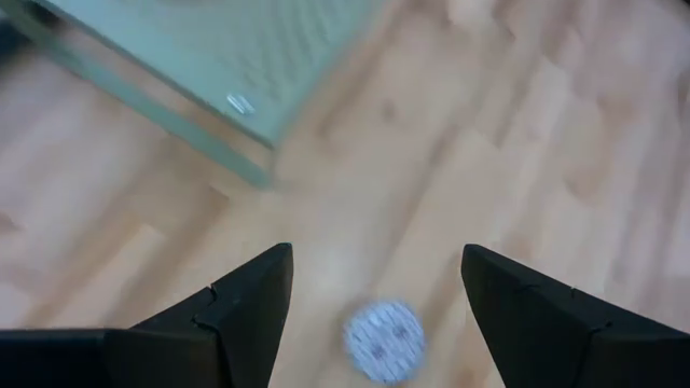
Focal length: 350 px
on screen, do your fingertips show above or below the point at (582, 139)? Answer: The fingertips appear below the point at (582, 139) in the picture.
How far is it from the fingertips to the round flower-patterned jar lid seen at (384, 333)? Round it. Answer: About 18 cm from the round flower-patterned jar lid seen at (384, 333).
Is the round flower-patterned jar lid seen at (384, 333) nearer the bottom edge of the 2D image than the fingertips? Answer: Yes.
